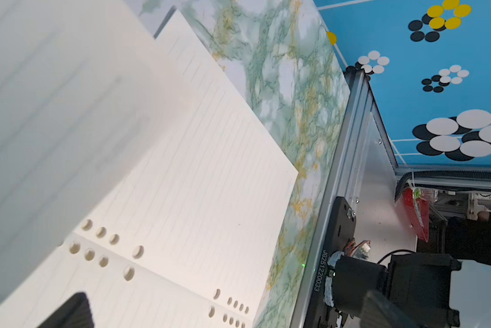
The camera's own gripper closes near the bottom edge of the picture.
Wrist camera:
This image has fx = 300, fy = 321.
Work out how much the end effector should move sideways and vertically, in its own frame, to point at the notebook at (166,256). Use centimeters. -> left 3.6 cm, down 6.8 cm
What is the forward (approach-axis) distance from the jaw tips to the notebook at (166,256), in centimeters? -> about 8.4 cm
